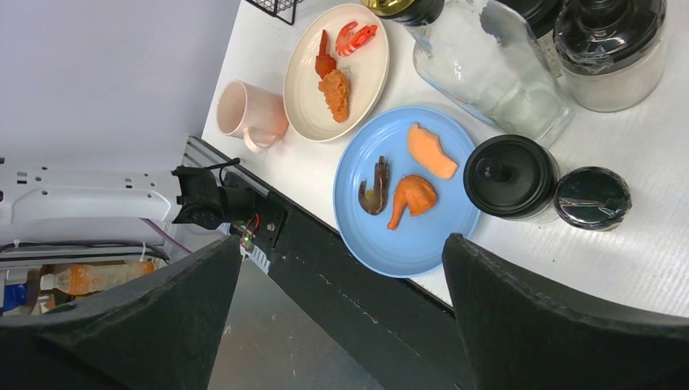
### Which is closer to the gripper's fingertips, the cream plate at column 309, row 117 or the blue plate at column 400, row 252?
The blue plate.

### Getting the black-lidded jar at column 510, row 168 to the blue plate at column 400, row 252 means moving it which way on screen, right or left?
Left.

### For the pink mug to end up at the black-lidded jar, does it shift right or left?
Right.

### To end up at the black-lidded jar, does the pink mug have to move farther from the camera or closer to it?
Closer.

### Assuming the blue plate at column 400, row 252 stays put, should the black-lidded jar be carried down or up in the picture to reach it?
Down.

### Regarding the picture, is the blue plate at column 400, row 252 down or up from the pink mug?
Down.

